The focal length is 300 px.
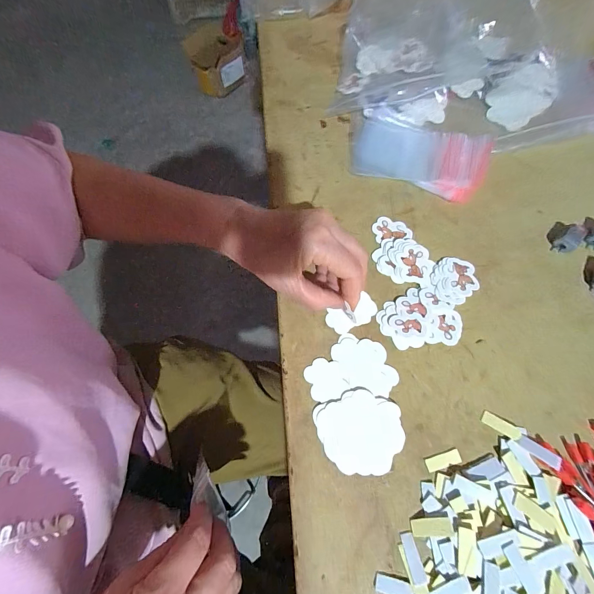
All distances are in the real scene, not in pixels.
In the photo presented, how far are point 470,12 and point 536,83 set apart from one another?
6.71 inches

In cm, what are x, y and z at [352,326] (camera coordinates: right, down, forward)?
(5.3, 2.8, 28.9)

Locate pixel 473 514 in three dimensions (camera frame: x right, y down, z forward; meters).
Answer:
(0.128, 0.158, 0.220)

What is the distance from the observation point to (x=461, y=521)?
8.55 inches

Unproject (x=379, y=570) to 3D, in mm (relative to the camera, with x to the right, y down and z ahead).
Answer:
(60, 197, 218)

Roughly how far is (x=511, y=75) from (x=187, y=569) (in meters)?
0.627

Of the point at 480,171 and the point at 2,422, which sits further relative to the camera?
the point at 480,171

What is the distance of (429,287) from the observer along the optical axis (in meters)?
0.298

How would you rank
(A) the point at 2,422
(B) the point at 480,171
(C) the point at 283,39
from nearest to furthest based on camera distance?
(A) the point at 2,422 → (B) the point at 480,171 → (C) the point at 283,39

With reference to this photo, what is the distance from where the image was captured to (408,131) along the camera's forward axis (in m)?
0.372

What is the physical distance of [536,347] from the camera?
27.6 cm

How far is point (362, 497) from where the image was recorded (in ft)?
0.777

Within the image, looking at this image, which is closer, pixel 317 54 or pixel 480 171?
pixel 480 171

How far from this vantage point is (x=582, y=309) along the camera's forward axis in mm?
288

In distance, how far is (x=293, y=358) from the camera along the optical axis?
0.279m

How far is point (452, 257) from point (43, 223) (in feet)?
1.243

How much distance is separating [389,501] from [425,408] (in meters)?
0.078

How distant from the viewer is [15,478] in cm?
20.1

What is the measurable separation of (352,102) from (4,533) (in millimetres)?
517

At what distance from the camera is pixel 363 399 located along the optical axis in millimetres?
260

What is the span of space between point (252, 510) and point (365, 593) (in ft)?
2.774

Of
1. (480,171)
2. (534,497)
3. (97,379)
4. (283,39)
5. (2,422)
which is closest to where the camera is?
(2,422)
